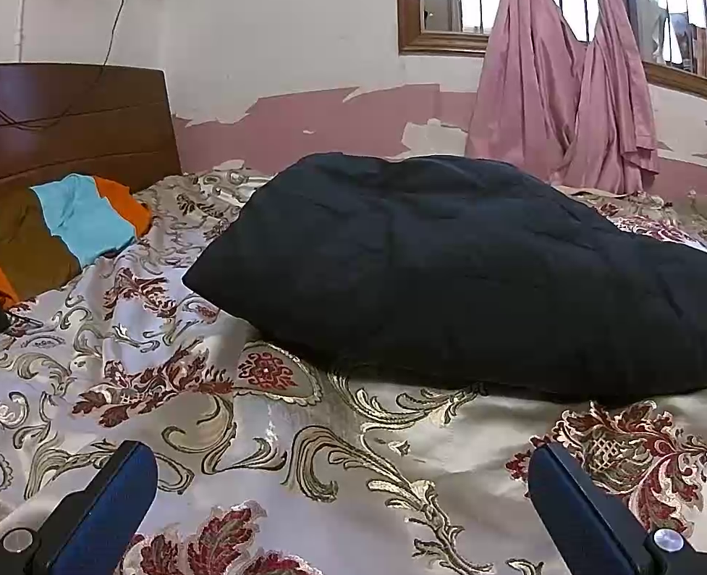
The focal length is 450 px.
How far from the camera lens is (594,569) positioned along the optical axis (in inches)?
2.50

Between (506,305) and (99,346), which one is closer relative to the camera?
(506,305)

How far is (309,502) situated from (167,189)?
127.0cm

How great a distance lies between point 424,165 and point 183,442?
1.069 ft

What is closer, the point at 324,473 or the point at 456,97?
the point at 324,473

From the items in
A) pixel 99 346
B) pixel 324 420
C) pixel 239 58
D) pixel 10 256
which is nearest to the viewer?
pixel 324 420

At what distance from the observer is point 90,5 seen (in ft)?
3.439

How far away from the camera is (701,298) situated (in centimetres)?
31.6

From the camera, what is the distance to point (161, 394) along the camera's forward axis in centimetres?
36.5

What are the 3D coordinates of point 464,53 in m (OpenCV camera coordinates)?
(0.376, -0.788, 1.330)

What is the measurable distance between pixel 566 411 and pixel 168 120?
1641 millimetres

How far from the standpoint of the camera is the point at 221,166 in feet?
5.332

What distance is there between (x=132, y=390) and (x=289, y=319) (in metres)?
0.194

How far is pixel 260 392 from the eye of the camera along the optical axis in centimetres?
27.1

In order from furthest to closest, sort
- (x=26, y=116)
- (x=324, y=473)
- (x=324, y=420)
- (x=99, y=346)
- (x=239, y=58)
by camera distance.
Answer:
(x=239, y=58), (x=26, y=116), (x=99, y=346), (x=324, y=420), (x=324, y=473)

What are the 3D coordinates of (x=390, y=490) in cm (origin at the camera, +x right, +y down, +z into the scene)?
(2.3, 12.4, 25.4)

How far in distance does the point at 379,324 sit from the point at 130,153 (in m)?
1.288

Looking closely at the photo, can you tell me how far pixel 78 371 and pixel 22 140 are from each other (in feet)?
2.525

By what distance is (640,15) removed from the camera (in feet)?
3.760

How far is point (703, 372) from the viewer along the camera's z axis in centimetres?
28.4

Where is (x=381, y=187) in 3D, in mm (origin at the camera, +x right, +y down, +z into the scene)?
(26, -90, 397)

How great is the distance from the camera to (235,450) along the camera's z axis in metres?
0.229

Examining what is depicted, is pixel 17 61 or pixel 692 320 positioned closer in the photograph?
pixel 692 320
